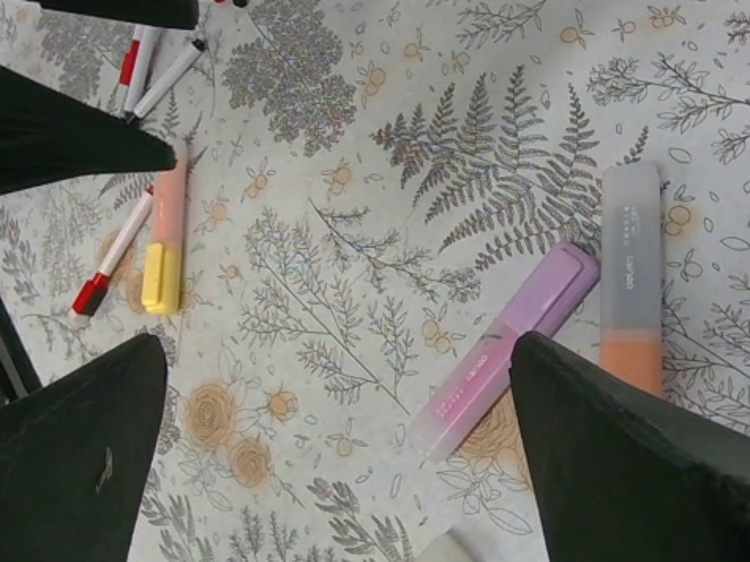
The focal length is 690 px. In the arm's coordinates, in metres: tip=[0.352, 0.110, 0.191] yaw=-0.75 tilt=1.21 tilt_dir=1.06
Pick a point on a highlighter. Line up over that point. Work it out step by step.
Highlighter: at (633, 251)
Spot straight below the gripper: (570, 395)
Error right in the picture ≈ 0.036 m
Error up in the picture ≈ 0.057 m
Picture right, in the arm's axes = (cos(yaw), sin(yaw)) = (cos(-0.75), sin(-0.75)) = (0.732, -0.682)
Picture up, in the arm's axes = (-sin(yaw), cos(yaw)) = (0.682, 0.732)
Move = error right × picture right + error up × picture up = 0.036 × (0.732, -0.682) + 0.057 × (0.682, 0.732) = (0.065, 0.017) m
Target = tip + move = (0.352, 0.110) + (0.065, 0.017) = (0.417, 0.127) m
Length of the move = √(0.065² + 0.017²) = 0.067 m
Already lined up (within 0.02 m)? 0.067 ≥ 0.02, so no
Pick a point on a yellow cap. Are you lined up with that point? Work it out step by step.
Yellow cap: at (160, 299)
Spot straight below the gripper: (570, 395)
Error right in the picture ≈ -0.244 m
Error up in the picture ≈ 0.070 m
Picture right, in the arm's axes = (cos(yaw), sin(yaw)) = (cos(-0.75), sin(-0.75)) = (0.732, -0.682)
Picture up, in the arm's axes = (-sin(yaw), cos(yaw)) = (0.682, 0.732)
Move = error right × picture right + error up × picture up = -0.244 × (0.732, -0.682) + 0.070 × (0.682, 0.732) = (-0.131, 0.218) m
Target = tip + move = (0.352, 0.110) + (-0.131, 0.218) = (0.221, 0.328) m
Length of the move = √((-0.131)² + 0.218²) = 0.254 m
Lined up (within 0.02 m)? 0.254 ≥ 0.02, so no
